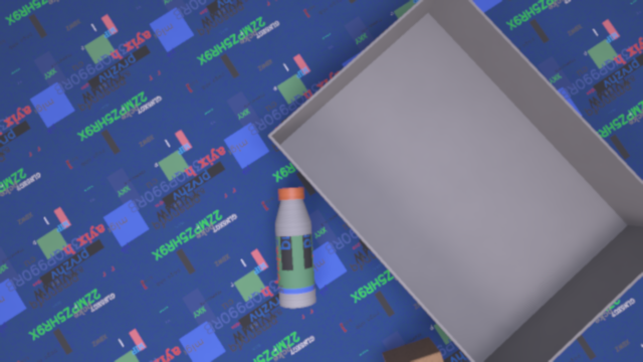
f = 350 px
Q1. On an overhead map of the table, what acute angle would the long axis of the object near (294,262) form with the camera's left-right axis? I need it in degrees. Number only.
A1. 86

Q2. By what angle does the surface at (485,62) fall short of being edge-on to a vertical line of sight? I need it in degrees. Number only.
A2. 0

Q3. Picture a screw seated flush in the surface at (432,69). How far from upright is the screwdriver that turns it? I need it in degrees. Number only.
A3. 0

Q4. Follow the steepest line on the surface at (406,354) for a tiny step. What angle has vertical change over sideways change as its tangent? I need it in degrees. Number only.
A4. 90

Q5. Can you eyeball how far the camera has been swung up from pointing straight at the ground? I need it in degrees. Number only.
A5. 3

